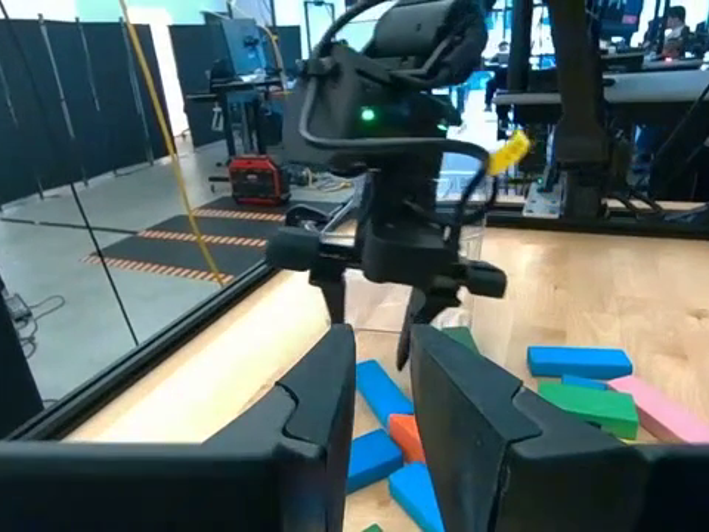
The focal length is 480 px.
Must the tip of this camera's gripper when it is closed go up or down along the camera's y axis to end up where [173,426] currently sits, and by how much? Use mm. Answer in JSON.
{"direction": "down", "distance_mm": 104}

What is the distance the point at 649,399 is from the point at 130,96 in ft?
19.244

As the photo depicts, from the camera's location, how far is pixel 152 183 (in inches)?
192.42

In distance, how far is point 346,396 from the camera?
0.268ft

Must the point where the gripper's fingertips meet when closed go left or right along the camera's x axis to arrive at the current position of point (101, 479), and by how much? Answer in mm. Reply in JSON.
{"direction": "left", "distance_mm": 24}

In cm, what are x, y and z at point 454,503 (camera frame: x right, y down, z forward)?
(1.6, 3.9, 7.8)

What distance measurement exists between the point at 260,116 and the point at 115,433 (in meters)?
4.232

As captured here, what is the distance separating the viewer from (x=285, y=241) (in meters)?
0.356

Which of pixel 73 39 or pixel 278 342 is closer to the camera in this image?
pixel 278 342

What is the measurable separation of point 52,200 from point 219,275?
305.4 cm

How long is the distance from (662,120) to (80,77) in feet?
17.354

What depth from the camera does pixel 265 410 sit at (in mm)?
67

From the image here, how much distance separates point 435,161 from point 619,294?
0.990 ft

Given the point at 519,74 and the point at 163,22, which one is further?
the point at 163,22

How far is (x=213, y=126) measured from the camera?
14.932ft

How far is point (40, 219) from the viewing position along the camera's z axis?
13.047ft

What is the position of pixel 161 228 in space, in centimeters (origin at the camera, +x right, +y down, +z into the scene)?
(-144.1, -28.1, 351.5)

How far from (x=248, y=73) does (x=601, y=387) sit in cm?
432.4

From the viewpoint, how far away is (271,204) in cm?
379.4

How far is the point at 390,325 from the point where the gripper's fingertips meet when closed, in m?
0.379

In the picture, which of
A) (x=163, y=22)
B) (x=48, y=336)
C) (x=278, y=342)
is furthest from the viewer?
(x=163, y=22)

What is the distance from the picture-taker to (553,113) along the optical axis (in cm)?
110.6

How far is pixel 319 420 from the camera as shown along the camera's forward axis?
0.212 feet

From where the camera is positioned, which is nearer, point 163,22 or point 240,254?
point 240,254

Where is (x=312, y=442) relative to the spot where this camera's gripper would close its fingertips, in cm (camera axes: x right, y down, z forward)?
(-1.1, 0.2, -5.1)

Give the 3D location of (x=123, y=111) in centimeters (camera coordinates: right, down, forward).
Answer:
(-253.6, -169.2, 513.4)

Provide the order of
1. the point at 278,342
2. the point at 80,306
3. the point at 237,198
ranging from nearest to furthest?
the point at 278,342 → the point at 80,306 → the point at 237,198
